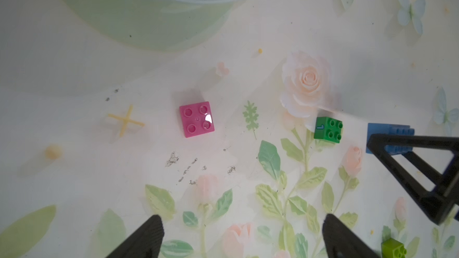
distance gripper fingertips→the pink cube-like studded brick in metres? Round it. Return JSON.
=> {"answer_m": 0.12}
